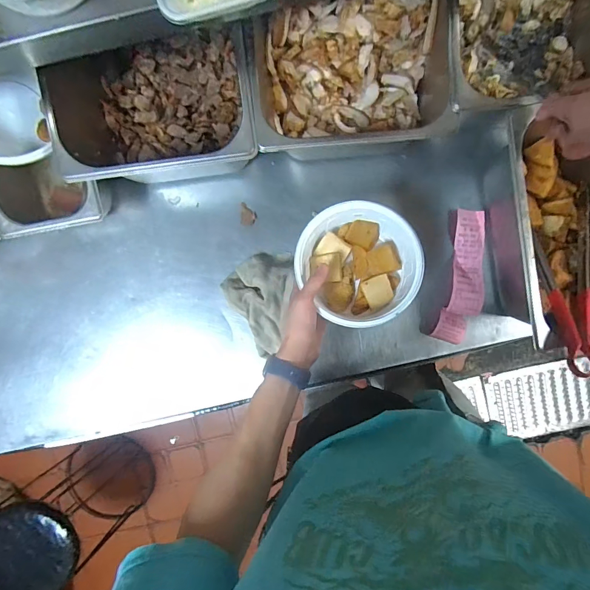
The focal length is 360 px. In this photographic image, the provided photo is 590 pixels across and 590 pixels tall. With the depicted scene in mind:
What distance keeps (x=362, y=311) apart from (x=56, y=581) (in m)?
1.235

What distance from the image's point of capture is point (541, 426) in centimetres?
141.5

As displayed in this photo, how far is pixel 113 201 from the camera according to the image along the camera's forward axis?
660 millimetres

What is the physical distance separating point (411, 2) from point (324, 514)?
0.645 m

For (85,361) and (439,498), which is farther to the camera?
(85,361)

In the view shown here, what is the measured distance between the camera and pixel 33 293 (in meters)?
0.675

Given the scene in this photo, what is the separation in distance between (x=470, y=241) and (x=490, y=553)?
1.643 ft

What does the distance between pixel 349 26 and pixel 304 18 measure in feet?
0.227

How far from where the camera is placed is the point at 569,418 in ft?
4.590

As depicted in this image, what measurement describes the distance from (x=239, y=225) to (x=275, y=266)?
104 mm

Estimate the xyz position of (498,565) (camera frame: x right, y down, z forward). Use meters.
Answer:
(0.118, 0.157, 0.190)

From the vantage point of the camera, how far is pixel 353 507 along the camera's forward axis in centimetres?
31.5

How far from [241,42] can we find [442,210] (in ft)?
1.292

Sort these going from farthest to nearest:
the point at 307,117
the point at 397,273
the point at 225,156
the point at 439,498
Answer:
the point at 307,117 → the point at 397,273 → the point at 225,156 → the point at 439,498

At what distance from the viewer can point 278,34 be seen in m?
0.561

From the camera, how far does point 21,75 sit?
592 millimetres

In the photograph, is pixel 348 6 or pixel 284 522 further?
pixel 348 6

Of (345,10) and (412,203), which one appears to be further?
(412,203)

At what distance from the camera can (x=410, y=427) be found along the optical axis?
41.2cm

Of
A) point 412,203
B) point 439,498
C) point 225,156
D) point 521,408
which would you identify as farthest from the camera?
point 521,408

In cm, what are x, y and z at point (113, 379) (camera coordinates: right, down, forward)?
(-35.0, 16.7, 72.4)

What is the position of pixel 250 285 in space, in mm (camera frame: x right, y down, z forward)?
(-70, -12, 608)

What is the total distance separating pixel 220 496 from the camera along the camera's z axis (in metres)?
0.389
